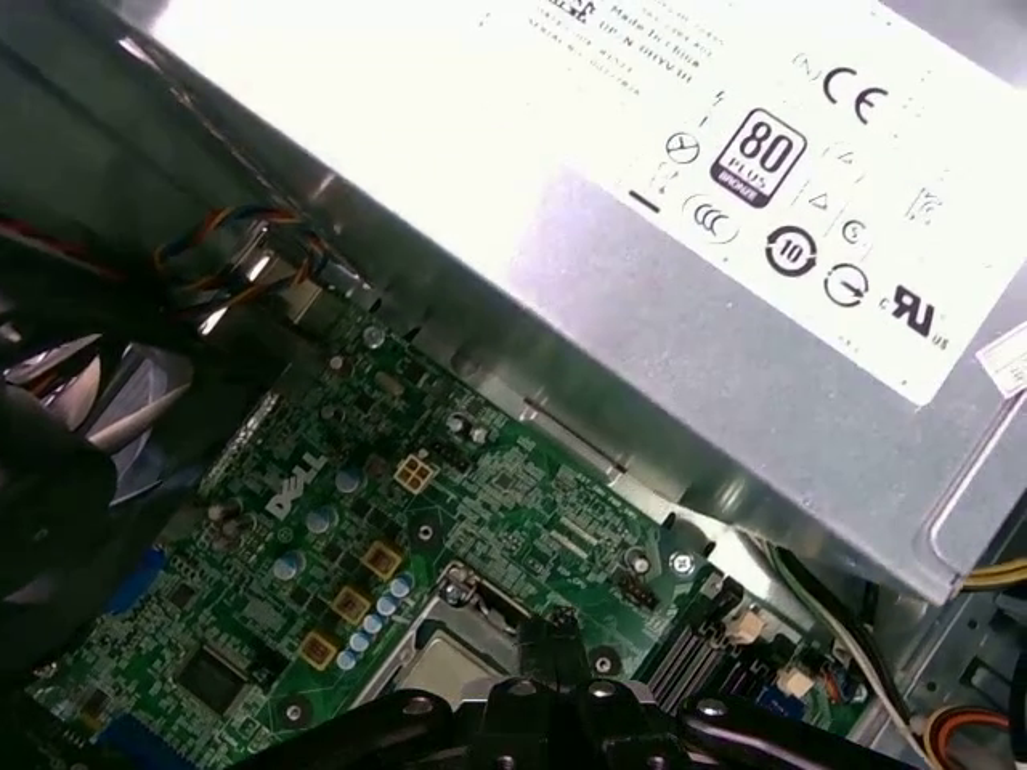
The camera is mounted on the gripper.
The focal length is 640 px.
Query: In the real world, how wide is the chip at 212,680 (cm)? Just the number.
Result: 2.1
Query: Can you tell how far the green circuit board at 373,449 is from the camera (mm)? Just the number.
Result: 224
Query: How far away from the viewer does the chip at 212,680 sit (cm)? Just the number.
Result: 21.5
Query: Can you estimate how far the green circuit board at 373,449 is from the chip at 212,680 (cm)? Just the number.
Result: 9.6
